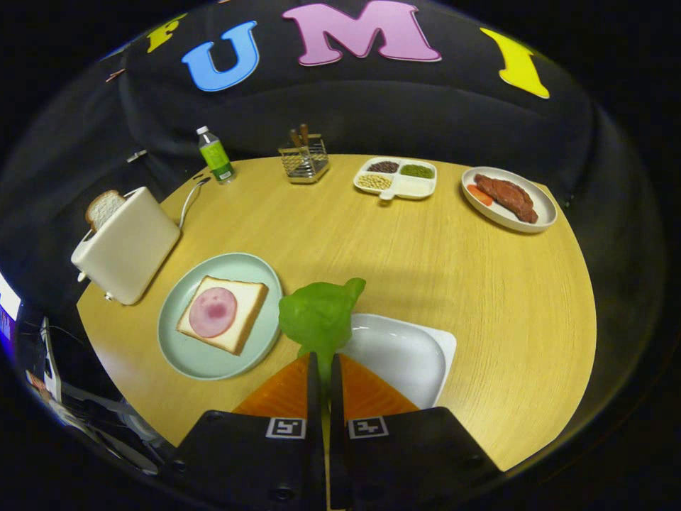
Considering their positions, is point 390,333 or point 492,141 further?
point 492,141

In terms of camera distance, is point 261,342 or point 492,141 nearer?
point 261,342

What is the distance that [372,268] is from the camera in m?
0.308

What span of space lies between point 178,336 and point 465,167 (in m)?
0.687

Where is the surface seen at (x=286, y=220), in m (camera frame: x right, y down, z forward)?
(-0.098, -0.075, 0.419)

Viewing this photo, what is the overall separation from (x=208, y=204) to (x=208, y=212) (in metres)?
0.051

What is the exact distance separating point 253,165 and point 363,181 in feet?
1.482

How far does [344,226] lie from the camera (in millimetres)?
379

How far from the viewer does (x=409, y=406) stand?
78 millimetres

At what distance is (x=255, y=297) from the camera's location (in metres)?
0.270

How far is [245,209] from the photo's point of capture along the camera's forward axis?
47.9cm

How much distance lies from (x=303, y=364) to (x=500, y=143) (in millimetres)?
695

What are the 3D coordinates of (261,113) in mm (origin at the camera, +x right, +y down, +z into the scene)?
(-238, -516, 567)

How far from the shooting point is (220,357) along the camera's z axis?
0.230 meters

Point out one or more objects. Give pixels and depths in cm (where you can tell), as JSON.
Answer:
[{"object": "pale green plate", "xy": [186, 355], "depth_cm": 22.7}, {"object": "divided dish", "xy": [396, 179], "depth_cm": 42.4}, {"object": "green bottle", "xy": [215, 155], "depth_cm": 52.3}, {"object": "wire holder", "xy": [303, 160]}, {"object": "leafy greens", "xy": [320, 316], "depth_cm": 15.5}, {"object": "cream toaster", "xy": [126, 245]}]

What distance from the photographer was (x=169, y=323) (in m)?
0.250

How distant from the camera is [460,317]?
0.771ft

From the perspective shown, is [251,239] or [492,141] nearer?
[251,239]
